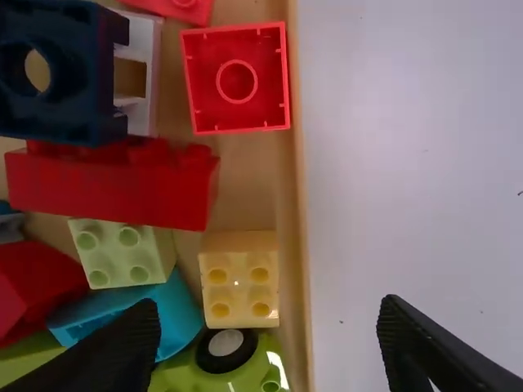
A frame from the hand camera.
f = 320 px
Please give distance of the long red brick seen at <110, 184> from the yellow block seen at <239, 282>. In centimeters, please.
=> 6.1 centimeters
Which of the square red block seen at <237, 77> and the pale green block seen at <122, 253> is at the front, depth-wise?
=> the square red block
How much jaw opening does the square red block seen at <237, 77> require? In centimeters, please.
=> 3.1 centimeters
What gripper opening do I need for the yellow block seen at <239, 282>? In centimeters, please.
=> 3.1 centimeters
